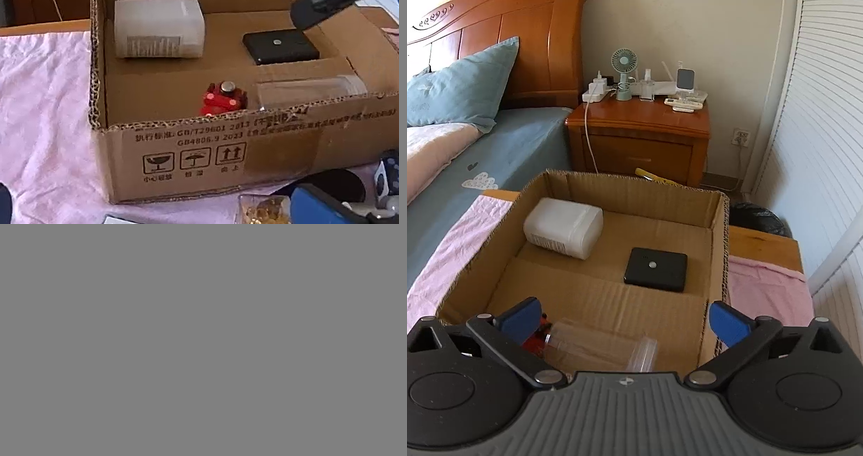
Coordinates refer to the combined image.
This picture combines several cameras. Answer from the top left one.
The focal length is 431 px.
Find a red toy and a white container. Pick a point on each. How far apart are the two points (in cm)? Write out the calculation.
Red toy: pixel (223, 98), depth: about 29.2 cm
White container: pixel (159, 28), depth: about 38.9 cm
Gap across the image: about 7.3 cm
Depth gap = 38.9 - 29.2 = 9.7 cm
Total distance = sqrt(gap across the image^2 + depth gap^2) = sqrt(7.3^2 + 9.7^2) = 12.1 cm
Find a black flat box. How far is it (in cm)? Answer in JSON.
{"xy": [281, 47], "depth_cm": 40.9}
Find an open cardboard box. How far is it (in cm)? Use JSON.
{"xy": [272, 154], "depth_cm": 28.2}
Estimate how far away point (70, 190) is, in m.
0.307
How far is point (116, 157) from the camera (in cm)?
26.3
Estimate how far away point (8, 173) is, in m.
0.319
